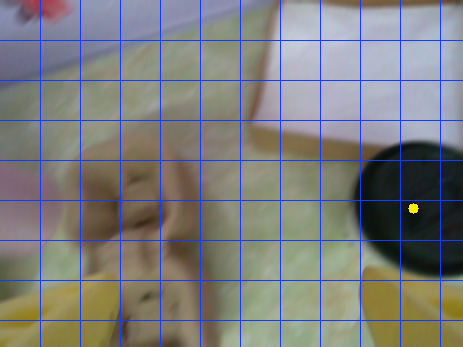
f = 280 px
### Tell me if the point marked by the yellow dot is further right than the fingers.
yes

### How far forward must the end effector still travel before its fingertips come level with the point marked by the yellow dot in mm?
Ignoring sideways offset, the point marked by the yellow dot is ahead of the fingertips along the gripper's axis by 74 mm.

